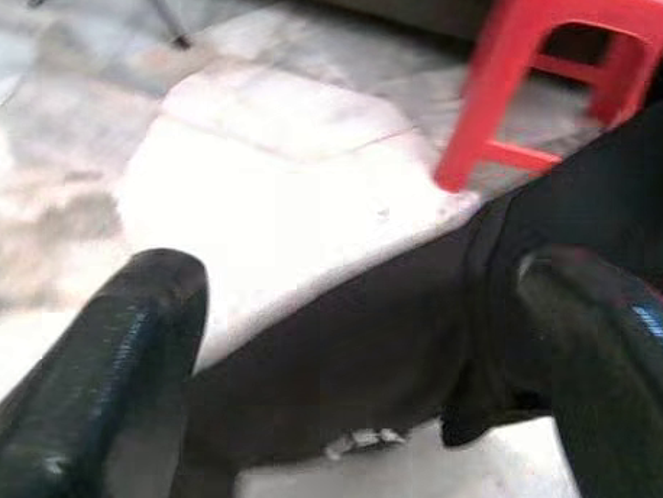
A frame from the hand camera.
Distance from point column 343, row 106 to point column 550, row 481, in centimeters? 81.3 cm
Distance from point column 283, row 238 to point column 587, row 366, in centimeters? 96.0 cm
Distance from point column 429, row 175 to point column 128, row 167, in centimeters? 57.9 cm
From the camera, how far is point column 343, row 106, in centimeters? 125.3 cm
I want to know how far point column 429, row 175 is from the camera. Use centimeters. 115.4 cm
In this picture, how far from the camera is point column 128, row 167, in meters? 1.098 m
